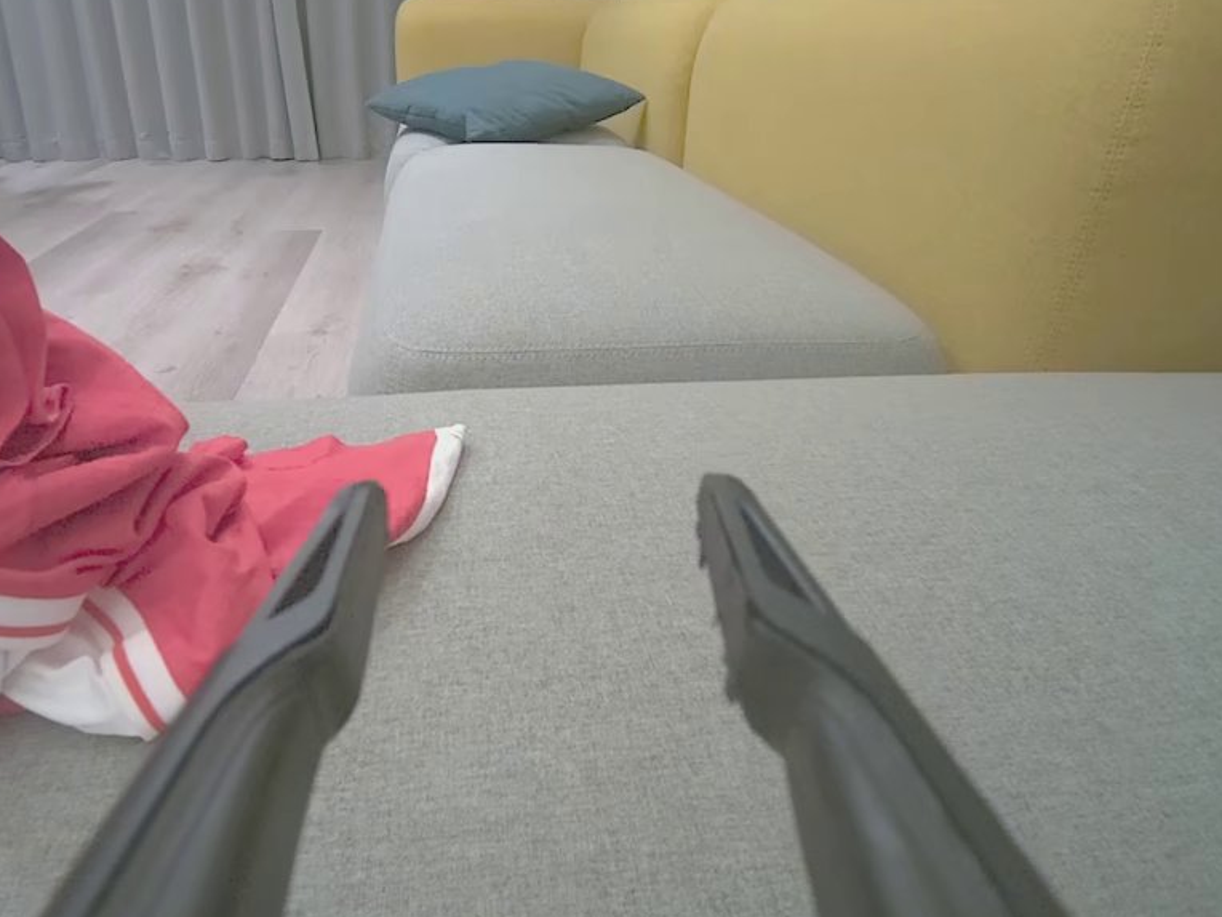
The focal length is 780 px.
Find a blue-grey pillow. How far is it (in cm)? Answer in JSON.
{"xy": [512, 101], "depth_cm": 165.9}
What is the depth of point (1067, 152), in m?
0.638
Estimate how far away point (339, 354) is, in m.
1.517
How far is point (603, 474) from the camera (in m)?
0.391
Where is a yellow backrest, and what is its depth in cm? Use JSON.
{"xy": [1067, 130], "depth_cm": 63.6}
